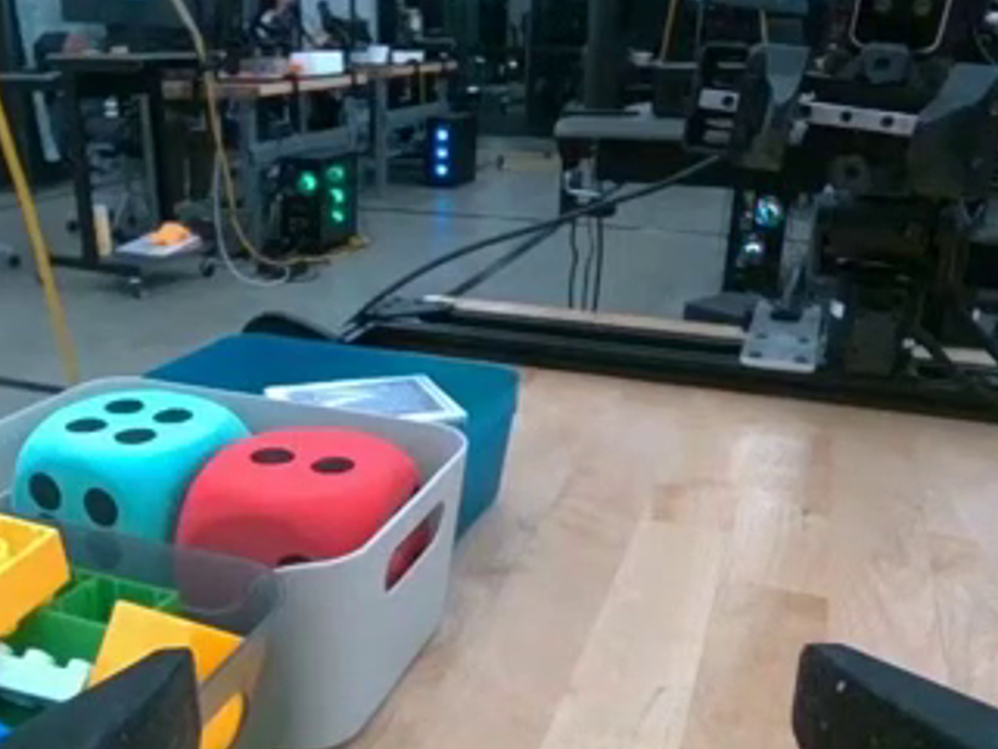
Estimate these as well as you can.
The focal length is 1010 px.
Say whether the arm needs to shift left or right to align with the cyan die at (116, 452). left
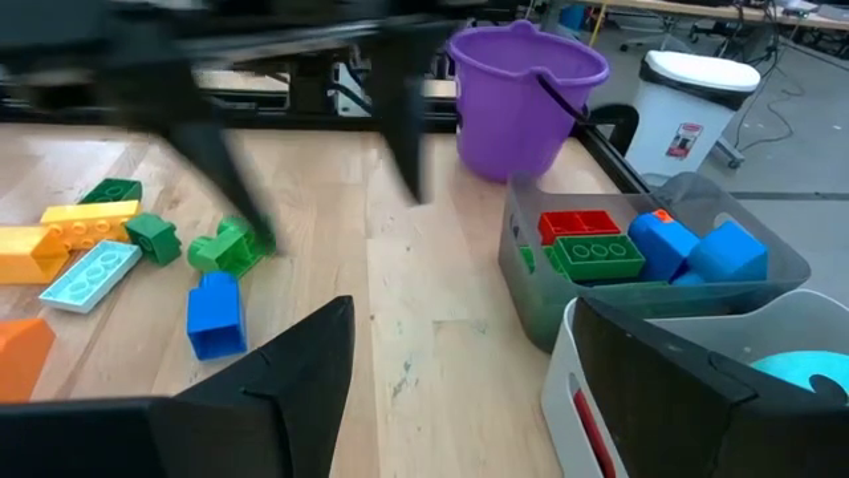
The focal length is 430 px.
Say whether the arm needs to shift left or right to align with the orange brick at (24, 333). left
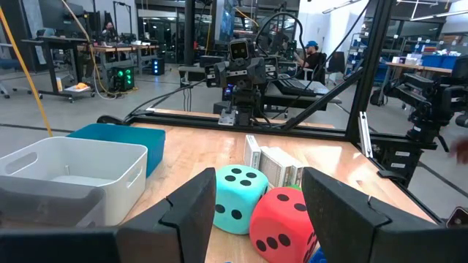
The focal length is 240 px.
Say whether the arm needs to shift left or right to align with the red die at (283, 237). right
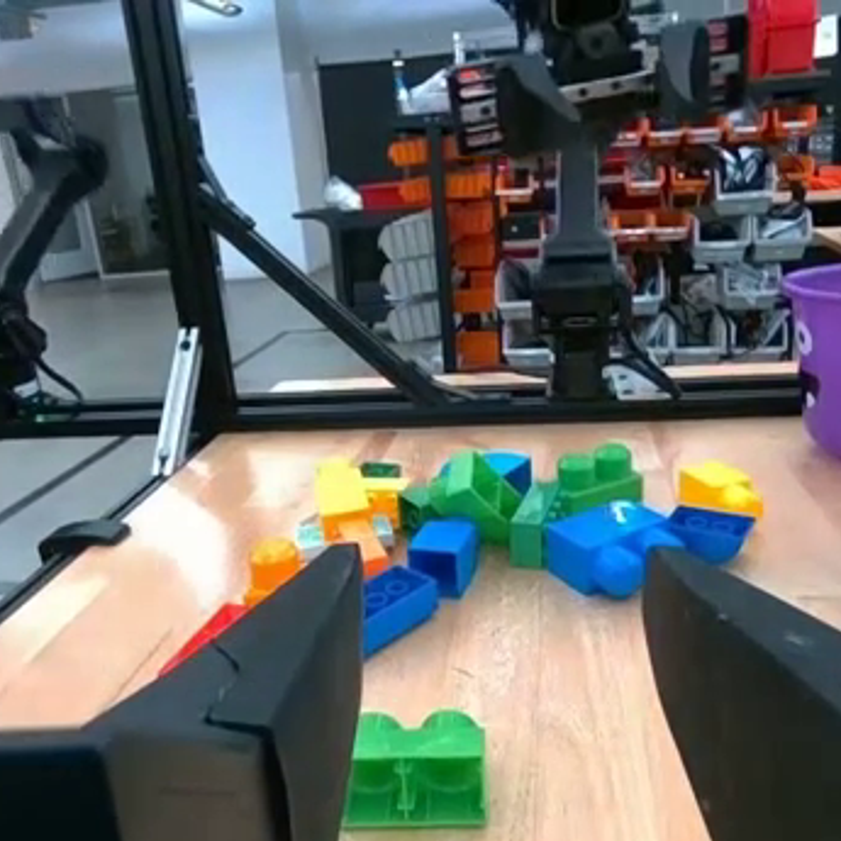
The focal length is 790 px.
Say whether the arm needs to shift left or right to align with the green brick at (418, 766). left
